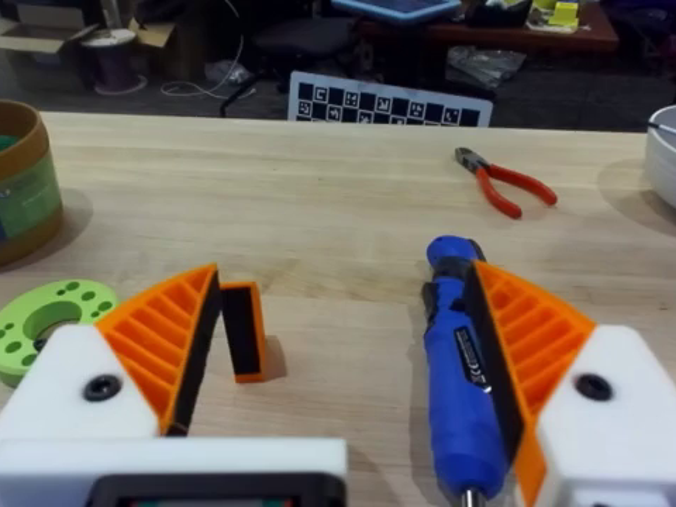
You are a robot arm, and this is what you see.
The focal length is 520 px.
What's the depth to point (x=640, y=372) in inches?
4.9
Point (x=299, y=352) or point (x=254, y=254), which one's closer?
point (x=299, y=352)
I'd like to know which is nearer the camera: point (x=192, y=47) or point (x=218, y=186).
point (x=218, y=186)
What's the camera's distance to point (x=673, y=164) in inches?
18.0
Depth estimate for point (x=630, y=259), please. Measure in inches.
17.6
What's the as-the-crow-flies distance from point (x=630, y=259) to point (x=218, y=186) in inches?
15.5
